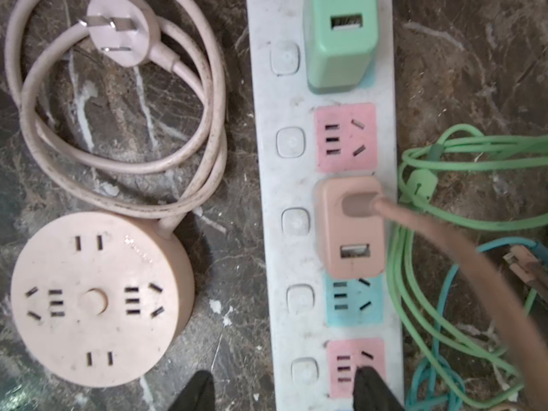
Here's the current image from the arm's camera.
Take the green charger @ (x=340, y=32) as the reference point: in the frame, is the peach plug @ (x=351, y=228) up or down from it?

down

As pictured, is the green charger @ (x=340, y=32) to the left or the right of the gripper fingers?

right

Which way — left or right — should the gripper slide to avoid the peach plug @ (x=351, y=228)?

left

